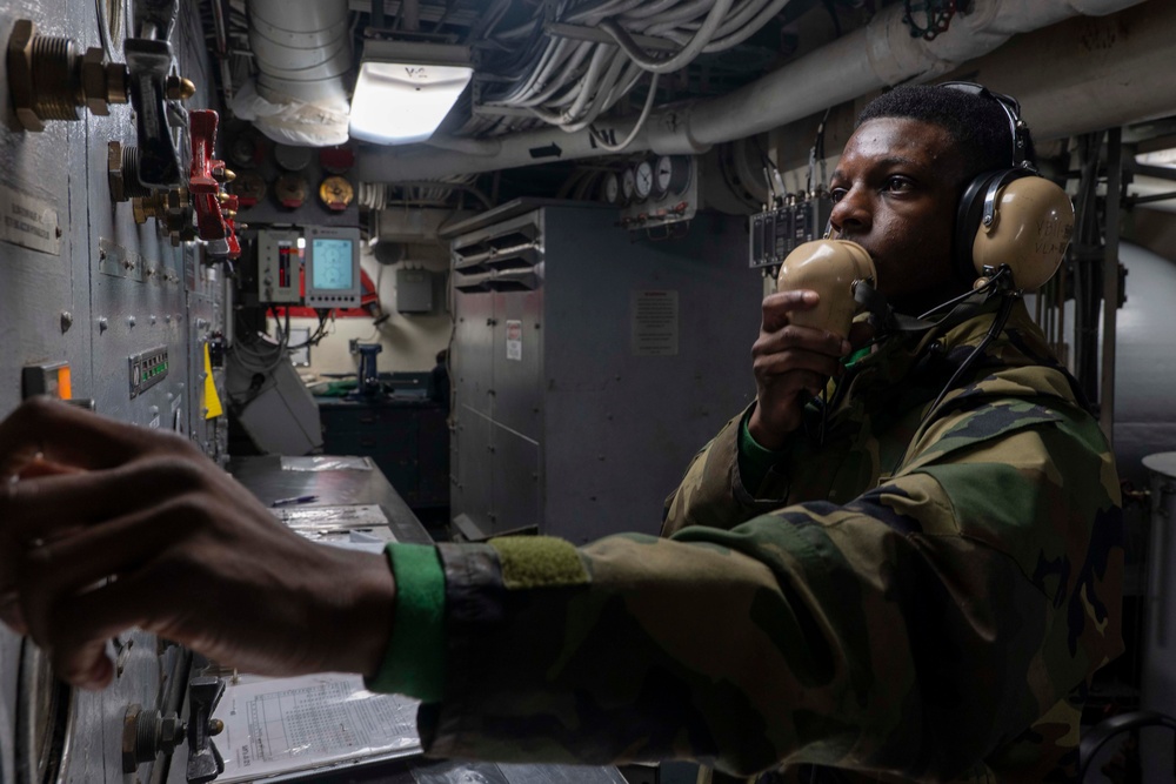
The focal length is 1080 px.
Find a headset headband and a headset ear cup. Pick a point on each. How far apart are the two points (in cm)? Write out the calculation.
Headset headband: at (1009, 113), depth ≈ 107.4 cm
Headset ear cup: at (970, 222), depth ≈ 100.5 cm
Difference in the image plane ≈ 13.5 cm
Depth difference = 107.4 − 100.5 = 6.9 cm
Total distance = √(difference in the image plane² + depth difference²) = √(13.5² + 6.9²) = 15.2 cm
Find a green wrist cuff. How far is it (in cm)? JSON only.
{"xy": [414, 625], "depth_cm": 57.4}
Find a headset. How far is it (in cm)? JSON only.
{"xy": [1011, 210], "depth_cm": 96.7}
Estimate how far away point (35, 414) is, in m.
0.534
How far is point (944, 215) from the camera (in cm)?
103.8
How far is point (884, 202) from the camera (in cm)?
105.0
